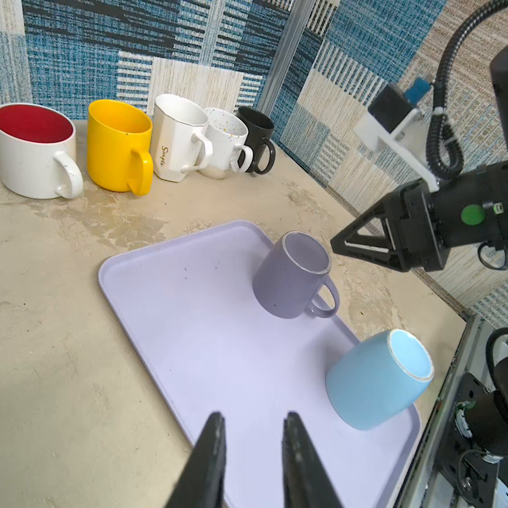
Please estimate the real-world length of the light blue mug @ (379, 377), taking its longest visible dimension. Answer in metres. 0.122
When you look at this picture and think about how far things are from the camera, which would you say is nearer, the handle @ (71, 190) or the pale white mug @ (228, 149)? handle
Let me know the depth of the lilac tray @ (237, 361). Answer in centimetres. 35.3
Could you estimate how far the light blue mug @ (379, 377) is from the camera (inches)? 12.4
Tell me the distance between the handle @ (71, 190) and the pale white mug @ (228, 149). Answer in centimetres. 26.2
